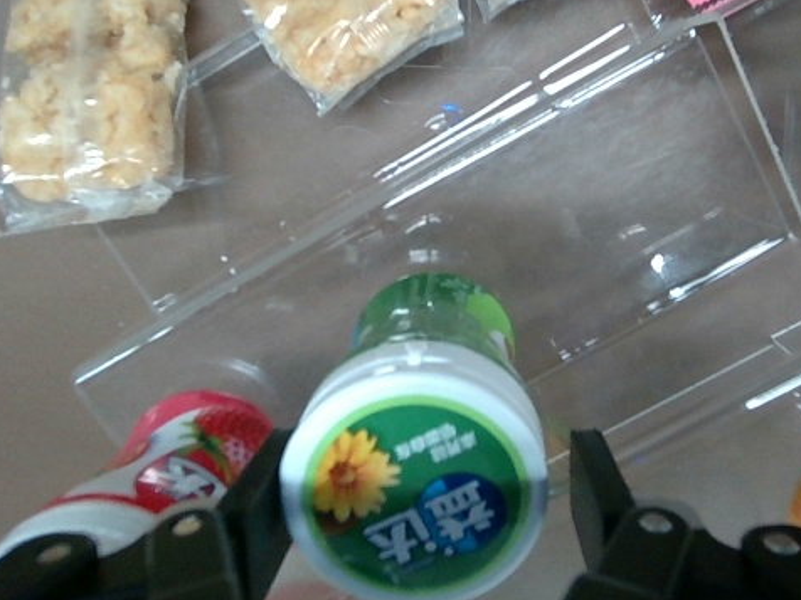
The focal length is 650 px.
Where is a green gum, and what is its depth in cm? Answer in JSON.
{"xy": [416, 468], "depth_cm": 12.9}
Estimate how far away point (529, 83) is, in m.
0.279
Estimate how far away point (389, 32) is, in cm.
22.7
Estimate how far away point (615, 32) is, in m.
0.275
